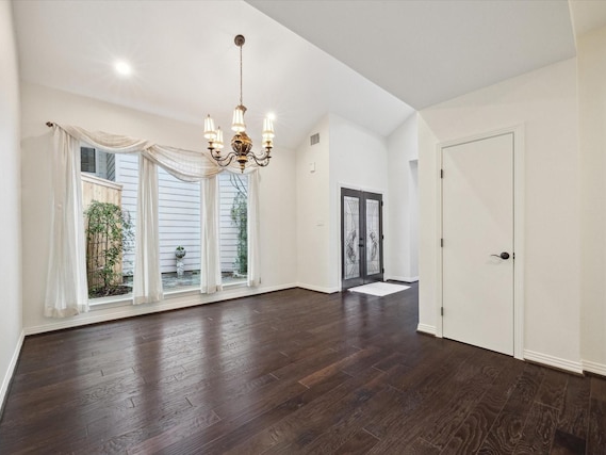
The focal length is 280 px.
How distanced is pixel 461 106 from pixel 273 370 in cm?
325

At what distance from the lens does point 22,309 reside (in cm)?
317

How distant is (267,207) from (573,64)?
14.8 feet

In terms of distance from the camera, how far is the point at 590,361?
2.45 m

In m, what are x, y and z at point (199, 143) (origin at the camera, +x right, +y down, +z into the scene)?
(-1.76, -1.42, 4.72)

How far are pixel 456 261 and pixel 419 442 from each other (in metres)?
1.99

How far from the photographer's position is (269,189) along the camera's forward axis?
5.70 metres

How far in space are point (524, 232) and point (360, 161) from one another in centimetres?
400

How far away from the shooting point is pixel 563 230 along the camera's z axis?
8.21 feet

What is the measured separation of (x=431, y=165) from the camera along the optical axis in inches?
130

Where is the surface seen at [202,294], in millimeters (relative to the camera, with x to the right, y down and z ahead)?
(-1716, 1144, 4763)

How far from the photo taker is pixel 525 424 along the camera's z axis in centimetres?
179

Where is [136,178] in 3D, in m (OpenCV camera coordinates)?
(-2.60, -0.77, 4.33)

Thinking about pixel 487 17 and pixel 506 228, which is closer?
pixel 487 17

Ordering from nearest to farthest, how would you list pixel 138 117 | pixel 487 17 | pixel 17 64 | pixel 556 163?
1. pixel 487 17
2. pixel 556 163
3. pixel 17 64
4. pixel 138 117

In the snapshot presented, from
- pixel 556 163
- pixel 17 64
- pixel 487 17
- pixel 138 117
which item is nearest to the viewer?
pixel 487 17

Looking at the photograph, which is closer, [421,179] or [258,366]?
[258,366]

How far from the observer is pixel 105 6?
9.63 feet

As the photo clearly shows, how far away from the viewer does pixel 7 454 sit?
1501 millimetres

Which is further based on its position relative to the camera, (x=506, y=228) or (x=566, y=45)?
(x=506, y=228)

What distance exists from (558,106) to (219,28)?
3652 mm

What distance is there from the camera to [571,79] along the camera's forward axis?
2.44m

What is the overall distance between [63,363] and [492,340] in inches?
163
